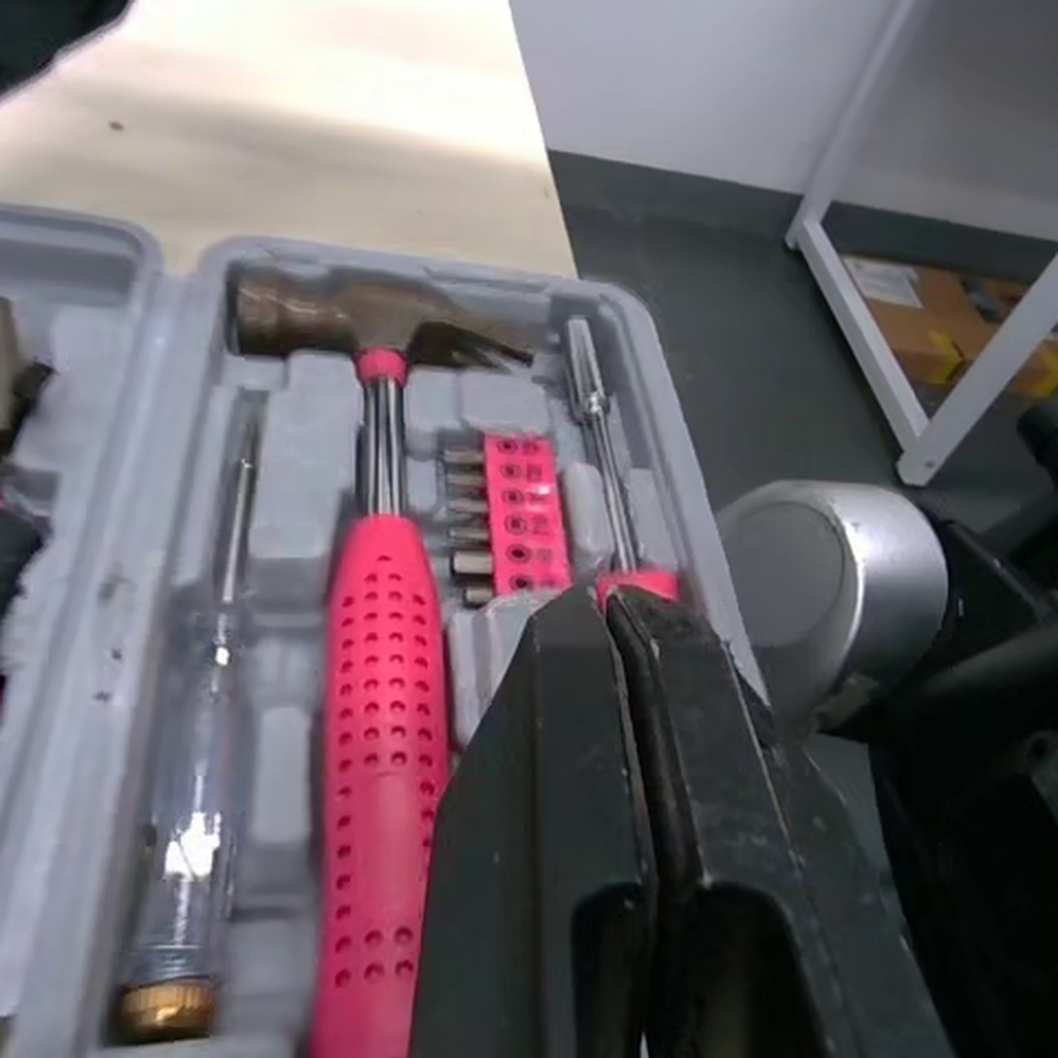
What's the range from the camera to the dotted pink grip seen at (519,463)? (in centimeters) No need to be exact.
19 cm.

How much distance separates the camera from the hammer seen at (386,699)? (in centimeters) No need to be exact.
Approximately 15 cm.

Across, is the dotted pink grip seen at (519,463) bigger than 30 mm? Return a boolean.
false

